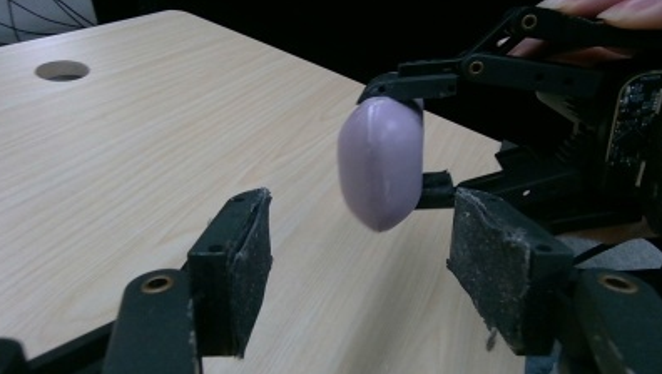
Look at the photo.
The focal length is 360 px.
(1) Of the spot at pixel (x=54, y=45) and the spot at pixel (x=291, y=333), which one is farther from the camera?
Solution: the spot at pixel (x=54, y=45)
(2) The spot at pixel (x=594, y=224) is how far from the spot at pixel (x=425, y=92)?
Solution: 9.2 cm
(3) Is the separation between the spot at pixel (x=111, y=226) and the camera under 47 cm? Yes or no?
Solution: yes
(4) how far is the spot at pixel (x=554, y=311) from the spot at pixel (x=291, y=333) in real life
Solution: 18.7 cm
(5) Tell me how far into the scene the spot at pixel (x=425, y=92) sits, measured from the camera.
Solution: 14.7 cm
(6) Am I right that the spot at pixel (x=554, y=311) is closer to the camera than the spot at pixel (x=54, y=109), or not? Yes or no?
Solution: yes
